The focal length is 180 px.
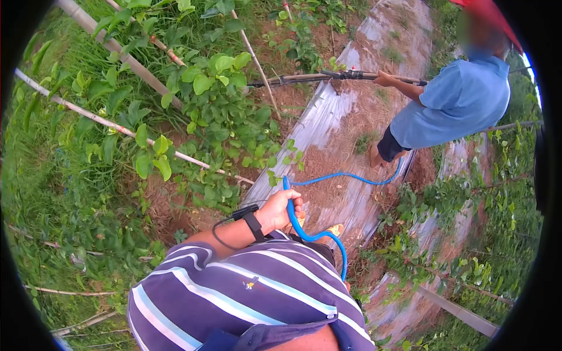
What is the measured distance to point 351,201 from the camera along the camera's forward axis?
1330 millimetres

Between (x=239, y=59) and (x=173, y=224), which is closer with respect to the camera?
(x=239, y=59)

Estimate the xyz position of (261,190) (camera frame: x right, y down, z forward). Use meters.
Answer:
(-0.079, 0.139, 1.201)

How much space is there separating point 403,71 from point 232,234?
2367 millimetres

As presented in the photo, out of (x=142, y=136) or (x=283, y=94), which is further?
(x=283, y=94)

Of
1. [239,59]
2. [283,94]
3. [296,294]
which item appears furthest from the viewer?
[283,94]

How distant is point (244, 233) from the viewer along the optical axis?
0.39 metres

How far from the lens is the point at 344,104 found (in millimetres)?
1372

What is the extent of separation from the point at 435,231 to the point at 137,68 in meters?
2.70

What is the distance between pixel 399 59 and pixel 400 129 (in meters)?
1.64

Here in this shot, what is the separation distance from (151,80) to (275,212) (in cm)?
85.9

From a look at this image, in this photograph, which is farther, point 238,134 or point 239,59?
point 238,134

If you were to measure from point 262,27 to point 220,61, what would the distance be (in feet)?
4.72

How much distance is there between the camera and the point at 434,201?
2.934ft

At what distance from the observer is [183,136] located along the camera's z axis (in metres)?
1.16

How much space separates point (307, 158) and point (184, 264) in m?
1.16

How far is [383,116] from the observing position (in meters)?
1.42

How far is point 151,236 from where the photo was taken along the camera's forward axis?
112.8cm

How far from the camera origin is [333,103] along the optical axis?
1373 millimetres

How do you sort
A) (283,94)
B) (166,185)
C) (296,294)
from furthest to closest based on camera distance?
(283,94)
(166,185)
(296,294)

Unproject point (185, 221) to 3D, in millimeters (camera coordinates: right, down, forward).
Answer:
(-657, 388, 1191)

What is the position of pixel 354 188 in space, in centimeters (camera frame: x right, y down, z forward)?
(65.5, 16.0, 135.1)

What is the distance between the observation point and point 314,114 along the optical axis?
51.98 inches
